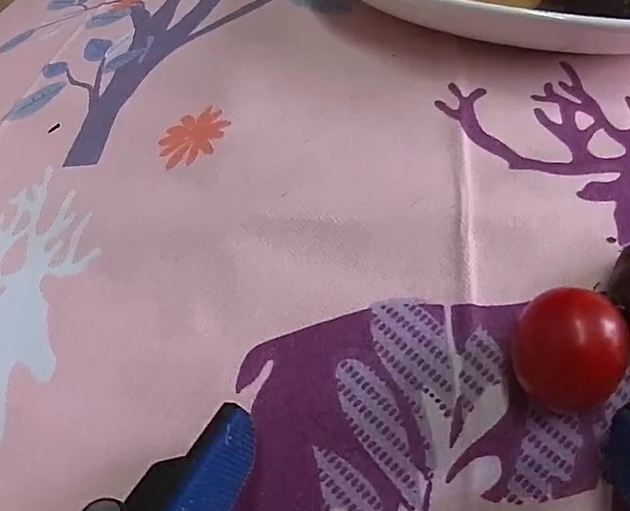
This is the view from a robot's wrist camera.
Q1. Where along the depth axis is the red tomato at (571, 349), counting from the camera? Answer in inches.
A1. 3.9

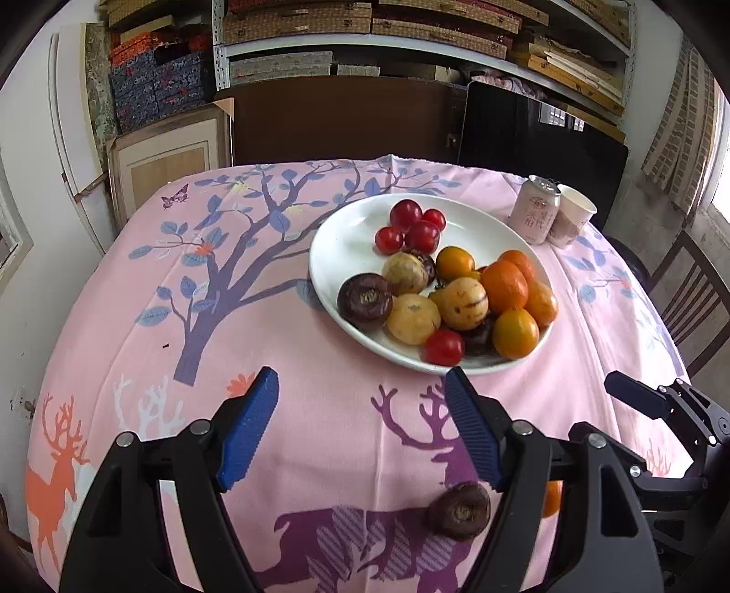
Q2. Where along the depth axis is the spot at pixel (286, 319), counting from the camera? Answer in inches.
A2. 9.7

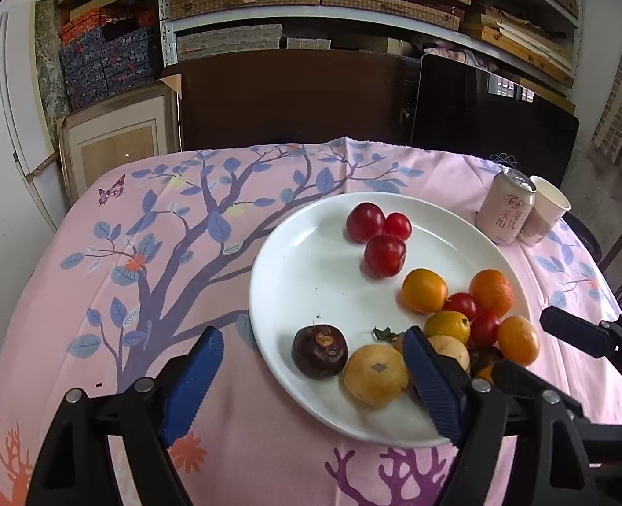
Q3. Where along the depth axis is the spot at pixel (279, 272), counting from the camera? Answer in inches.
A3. 8.9

